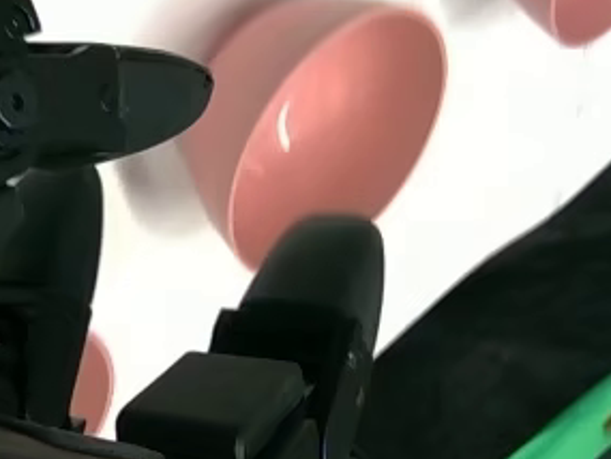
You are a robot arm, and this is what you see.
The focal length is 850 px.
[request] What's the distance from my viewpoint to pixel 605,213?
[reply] The depth is 97.0 cm.
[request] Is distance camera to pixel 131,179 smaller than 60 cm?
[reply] yes
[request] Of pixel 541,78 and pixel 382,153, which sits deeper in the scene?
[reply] Pixel 541,78, it's more distant.
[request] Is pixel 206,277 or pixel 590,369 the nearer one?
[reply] The closer one is pixel 206,277.
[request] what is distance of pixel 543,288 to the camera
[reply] Looks like 92.9 cm.
